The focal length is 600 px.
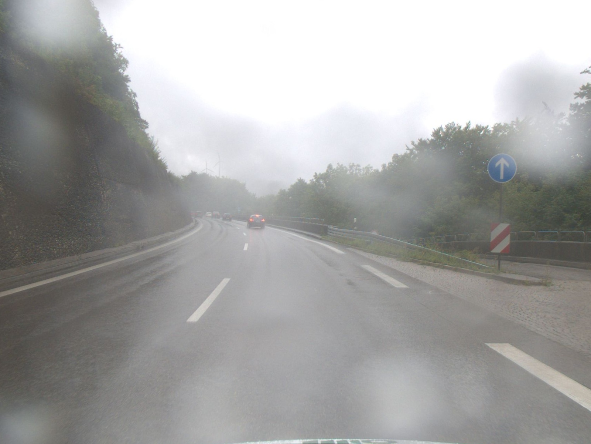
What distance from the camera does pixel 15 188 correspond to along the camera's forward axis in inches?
663

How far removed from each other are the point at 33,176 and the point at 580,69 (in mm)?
15800

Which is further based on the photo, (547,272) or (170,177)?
(170,177)

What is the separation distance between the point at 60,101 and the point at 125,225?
6.72m

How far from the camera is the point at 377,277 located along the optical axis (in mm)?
15453

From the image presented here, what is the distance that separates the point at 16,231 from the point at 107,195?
1058 cm

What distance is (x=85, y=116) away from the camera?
26401 mm

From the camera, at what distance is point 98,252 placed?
21887 millimetres

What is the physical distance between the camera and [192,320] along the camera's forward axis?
28.9 feet

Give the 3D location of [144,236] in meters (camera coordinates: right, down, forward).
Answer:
(-7.91, 0.75, 31.54)

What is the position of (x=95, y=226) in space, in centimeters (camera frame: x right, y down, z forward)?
(-761, 17, 2301)

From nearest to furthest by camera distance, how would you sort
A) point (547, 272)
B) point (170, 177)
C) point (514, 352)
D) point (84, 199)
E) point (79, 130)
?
point (514, 352)
point (547, 272)
point (84, 199)
point (79, 130)
point (170, 177)

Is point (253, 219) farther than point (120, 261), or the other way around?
point (253, 219)

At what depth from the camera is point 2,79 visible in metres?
18.1

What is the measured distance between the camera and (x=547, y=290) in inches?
603

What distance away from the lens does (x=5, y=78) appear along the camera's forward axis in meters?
18.3

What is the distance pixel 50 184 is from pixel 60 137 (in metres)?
2.85

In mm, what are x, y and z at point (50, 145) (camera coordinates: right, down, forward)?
(-8366, -2488, 20720)

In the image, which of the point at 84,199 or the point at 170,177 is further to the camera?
the point at 170,177

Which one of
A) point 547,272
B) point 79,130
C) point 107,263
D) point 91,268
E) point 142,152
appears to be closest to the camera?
point 547,272

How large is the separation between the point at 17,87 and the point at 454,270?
47.5 ft

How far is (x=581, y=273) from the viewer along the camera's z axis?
696 inches

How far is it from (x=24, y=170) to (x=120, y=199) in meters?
11.0
